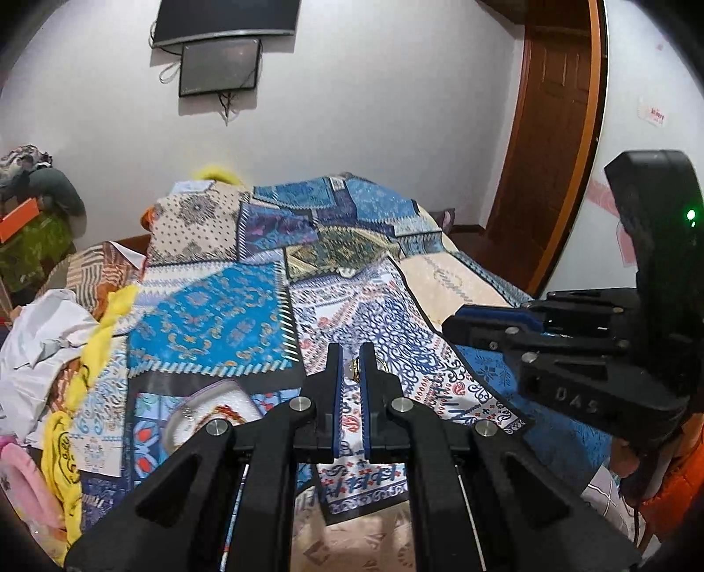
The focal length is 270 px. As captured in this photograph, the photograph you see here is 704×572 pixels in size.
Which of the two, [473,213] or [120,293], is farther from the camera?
[473,213]

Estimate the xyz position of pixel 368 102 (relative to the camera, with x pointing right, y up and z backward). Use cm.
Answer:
(9.0, 103.7, -130.0)

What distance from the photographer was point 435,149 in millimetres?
1643

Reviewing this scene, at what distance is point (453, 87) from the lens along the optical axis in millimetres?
1381

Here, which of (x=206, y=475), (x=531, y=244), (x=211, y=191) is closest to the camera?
(x=206, y=475)

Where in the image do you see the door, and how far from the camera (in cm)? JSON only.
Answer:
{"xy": [554, 131], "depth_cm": 124.9}

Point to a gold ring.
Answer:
(354,368)

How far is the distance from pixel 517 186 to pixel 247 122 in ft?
6.32

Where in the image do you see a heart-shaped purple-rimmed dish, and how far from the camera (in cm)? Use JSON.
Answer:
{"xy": [193, 417], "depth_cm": 19.0}

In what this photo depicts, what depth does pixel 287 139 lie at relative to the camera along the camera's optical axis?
4.207 ft

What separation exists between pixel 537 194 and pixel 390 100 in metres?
1.21

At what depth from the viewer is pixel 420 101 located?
1.39 meters

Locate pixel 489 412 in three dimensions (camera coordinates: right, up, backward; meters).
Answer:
(0.119, -0.112, -0.195)

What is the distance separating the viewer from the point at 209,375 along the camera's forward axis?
0.825 ft

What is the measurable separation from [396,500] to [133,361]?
1.012 feet

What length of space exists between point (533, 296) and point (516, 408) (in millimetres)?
1280

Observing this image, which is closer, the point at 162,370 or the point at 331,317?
the point at 162,370

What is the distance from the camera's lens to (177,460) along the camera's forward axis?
4.8cm

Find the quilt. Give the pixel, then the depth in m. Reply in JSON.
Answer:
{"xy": [211, 317], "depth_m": 0.316}

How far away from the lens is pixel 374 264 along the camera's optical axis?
408mm

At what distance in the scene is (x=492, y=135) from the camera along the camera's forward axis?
1.72m
